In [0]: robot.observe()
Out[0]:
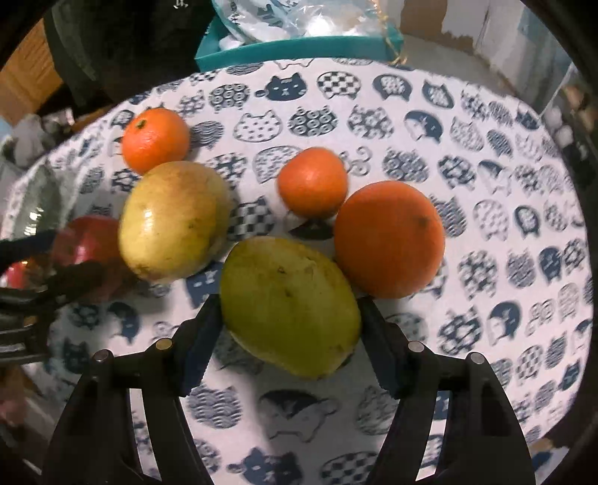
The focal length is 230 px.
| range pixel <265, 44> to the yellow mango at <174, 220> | 32 cm |
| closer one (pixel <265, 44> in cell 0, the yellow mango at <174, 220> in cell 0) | the yellow mango at <174, 220> in cell 0 |
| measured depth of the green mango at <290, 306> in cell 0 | 8 cm |
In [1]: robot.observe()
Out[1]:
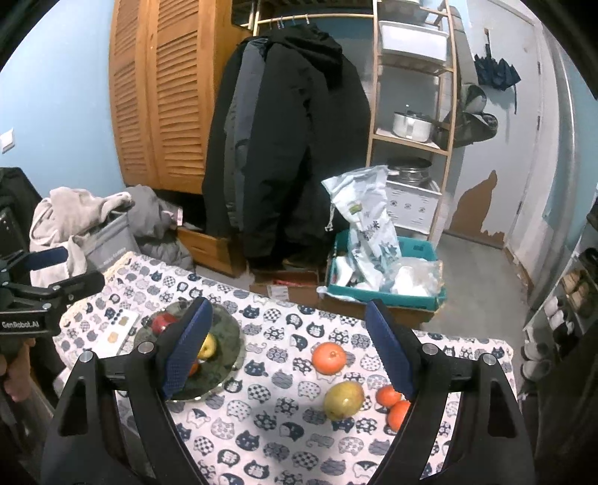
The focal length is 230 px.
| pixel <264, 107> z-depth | 55 cm |
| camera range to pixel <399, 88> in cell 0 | 16 cm |
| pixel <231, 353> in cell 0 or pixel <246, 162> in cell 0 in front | pixel <231, 353> in cell 0 |
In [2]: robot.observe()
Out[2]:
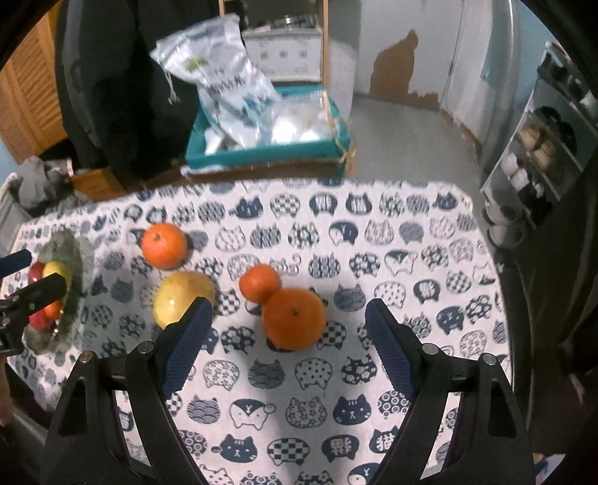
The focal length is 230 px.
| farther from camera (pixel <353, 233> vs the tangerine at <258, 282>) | pixel <353, 233> |
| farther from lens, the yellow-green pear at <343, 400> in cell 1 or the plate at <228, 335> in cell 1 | the plate |
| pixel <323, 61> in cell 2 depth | 50 cm |
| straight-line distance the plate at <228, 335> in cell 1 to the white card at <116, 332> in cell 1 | 29 cm |
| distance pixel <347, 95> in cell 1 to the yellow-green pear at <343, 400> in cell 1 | 88 cm |
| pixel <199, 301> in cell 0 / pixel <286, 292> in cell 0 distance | 9 cm |
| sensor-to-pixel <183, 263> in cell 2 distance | 29 cm |
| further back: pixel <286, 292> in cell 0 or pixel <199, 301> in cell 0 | pixel <199, 301> in cell 0 |
